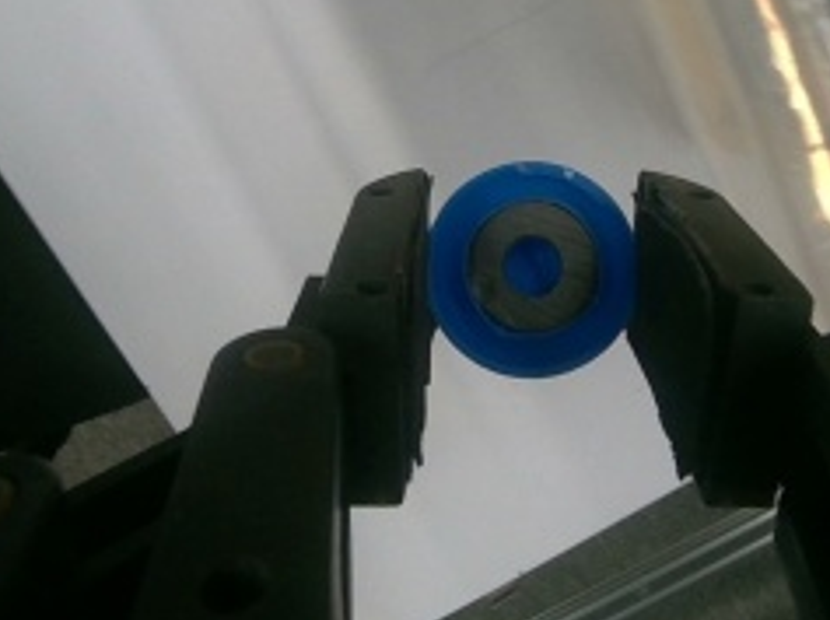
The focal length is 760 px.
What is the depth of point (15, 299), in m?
0.47
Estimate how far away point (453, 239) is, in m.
0.09
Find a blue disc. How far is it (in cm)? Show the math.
Pixel: (530, 236)
Endpoints: (530, 162), (530, 376)
Span in the image = 376 - 162 = 214 px
True span ≈ 2.5 cm
Depth = focal length * true span / span in the image = 760 * 2.5 / 214 = 8.9 cm
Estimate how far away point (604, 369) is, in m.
0.43
